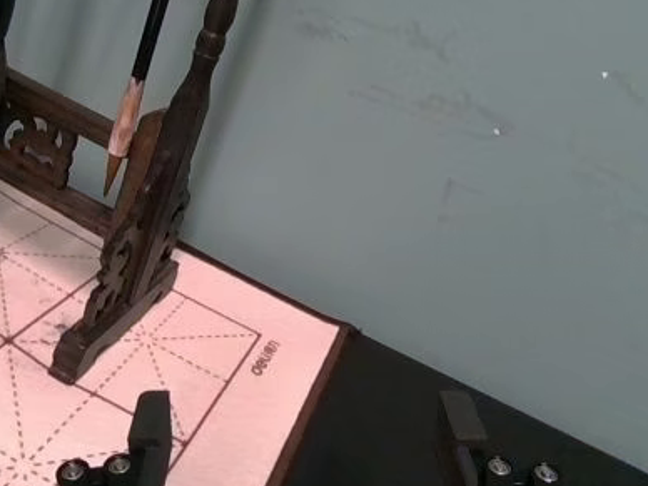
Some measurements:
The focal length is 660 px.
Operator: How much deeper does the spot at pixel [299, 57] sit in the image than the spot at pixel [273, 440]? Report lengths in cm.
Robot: approx. 6.7 centimetres
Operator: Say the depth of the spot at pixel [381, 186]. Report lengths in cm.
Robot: approx. 41.1 centimetres
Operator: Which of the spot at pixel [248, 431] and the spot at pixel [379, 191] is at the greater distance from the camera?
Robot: the spot at pixel [379, 191]
